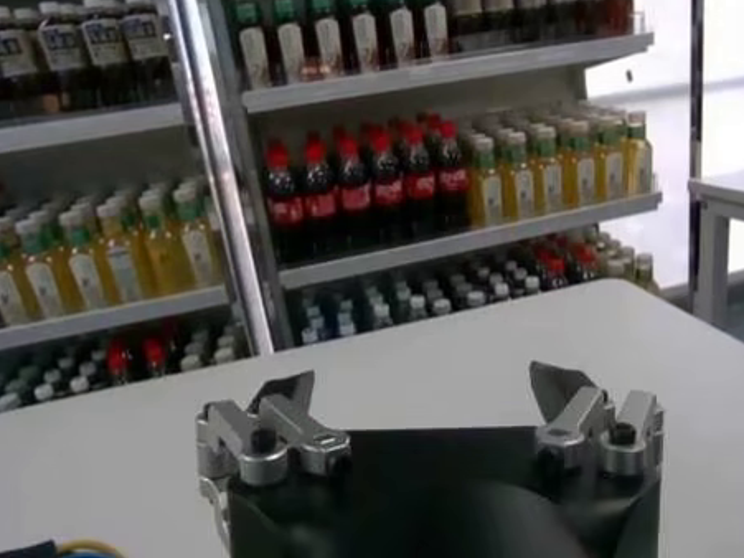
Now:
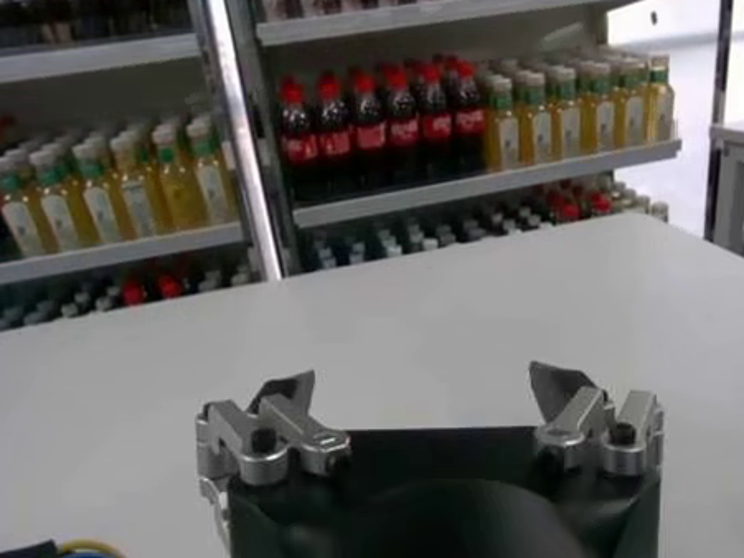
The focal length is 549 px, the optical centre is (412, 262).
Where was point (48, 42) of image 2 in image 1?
[36, 114]
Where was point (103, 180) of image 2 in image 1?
[88, 247]
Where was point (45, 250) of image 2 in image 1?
[29, 317]
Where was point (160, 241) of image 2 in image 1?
[146, 306]
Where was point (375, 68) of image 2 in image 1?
[360, 129]
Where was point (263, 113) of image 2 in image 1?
[249, 176]
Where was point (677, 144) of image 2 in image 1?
[657, 196]
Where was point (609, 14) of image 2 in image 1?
[587, 72]
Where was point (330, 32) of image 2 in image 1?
[315, 98]
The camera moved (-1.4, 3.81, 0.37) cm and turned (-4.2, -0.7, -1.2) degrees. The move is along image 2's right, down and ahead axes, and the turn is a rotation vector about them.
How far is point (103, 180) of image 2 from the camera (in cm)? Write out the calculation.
In image 1: (88, 247)
Lens distortion: small
With the camera's turn undone = (88, 247) rotated by (4.2, 0.7, 1.2) degrees = (96, 200)
Shift in y = 200 - 180 = 20 px
Pixels from centre = 200 - 262 = -62 px
Depth = (focal length · move down - pixels from centre · move ahead) / shift = (549 · 3.81 - (-62) · 0.37) / 20 = (2091.69 - (-22.94)) / 20 = 2114.63 / 20 = 105.7 cm
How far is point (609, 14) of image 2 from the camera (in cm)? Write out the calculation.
In image 1: (587, 72)
Lens distortion: small
With the camera's turn undone = (587, 72) rotated by (4.2, 0.7, 1.2) degrees = (604, 29)
Shift in y = 29 - 14 = 15 px
Pixels from centre = 29 - 262 = -233 px
Depth = (focal length · move down - pixels from centre · move ahead) / shift = (549 · 3.81 - (-233) · 0.37) / 15 = (2091.69 - (-86.21)) / 15 = 2177.9 / 15 = 145.2 cm
